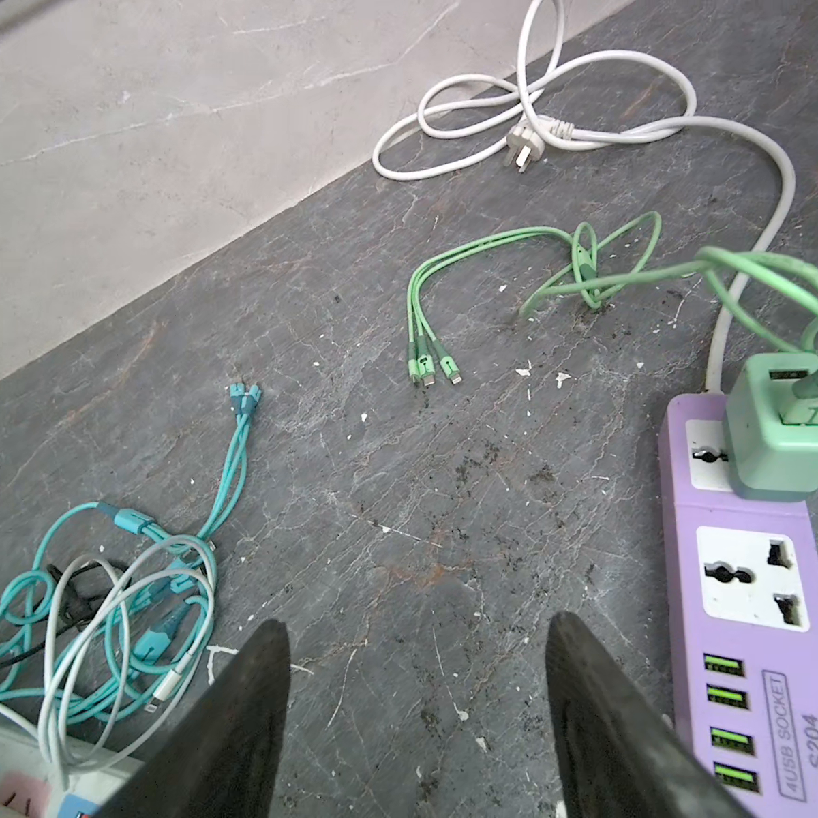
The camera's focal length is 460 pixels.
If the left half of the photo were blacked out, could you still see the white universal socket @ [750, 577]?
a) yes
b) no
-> a)
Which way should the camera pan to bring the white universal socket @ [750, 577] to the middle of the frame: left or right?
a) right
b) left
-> a)
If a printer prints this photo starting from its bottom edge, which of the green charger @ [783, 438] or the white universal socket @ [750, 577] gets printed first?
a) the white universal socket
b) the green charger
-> a)
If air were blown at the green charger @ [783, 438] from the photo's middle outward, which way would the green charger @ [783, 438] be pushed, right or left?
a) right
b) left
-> a)
